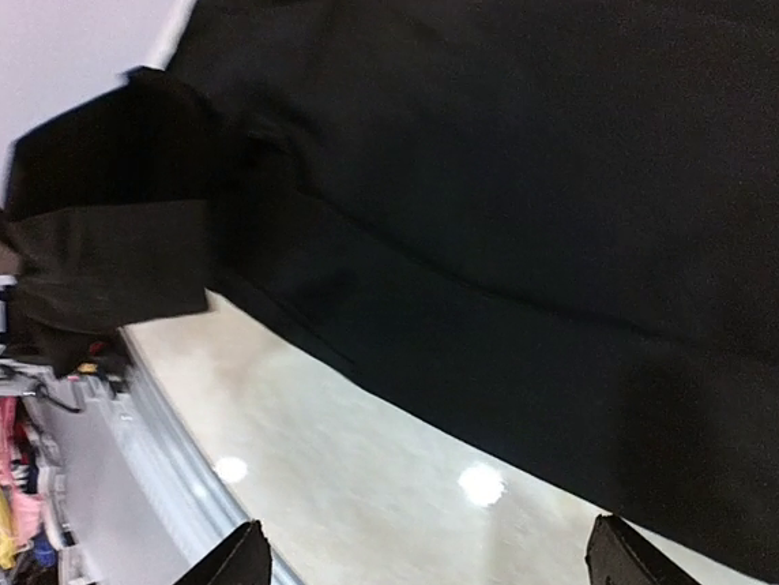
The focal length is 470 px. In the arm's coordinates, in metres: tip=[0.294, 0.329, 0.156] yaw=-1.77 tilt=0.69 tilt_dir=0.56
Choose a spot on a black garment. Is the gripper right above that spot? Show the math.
Black garment: at (550, 212)
Spot straight below the gripper: (570, 426)
Gap right in the image ≈ -0.006 m
Gap up in the image ≈ 0.106 m
Image right, in the arm's axes = (cos(yaw), sin(yaw)) = (cos(-1.77), sin(-1.77)) = (-0.198, -0.980)
Image up, in the arm's axes = (-sin(yaw), cos(yaw)) = (0.980, -0.198)
Move = gap right × image right + gap up × image up = -0.006 × (-0.198, -0.980) + 0.106 × (0.980, -0.198) = (0.105, -0.015) m
Goal = tip + move = (0.294, 0.329) + (0.105, -0.015) = (0.399, 0.314) m
Distance to move = √(0.105² + (-0.015)²) = 0.106 m
Lined up (within 0.02 m)? 0.106 ≥ 0.02, so no
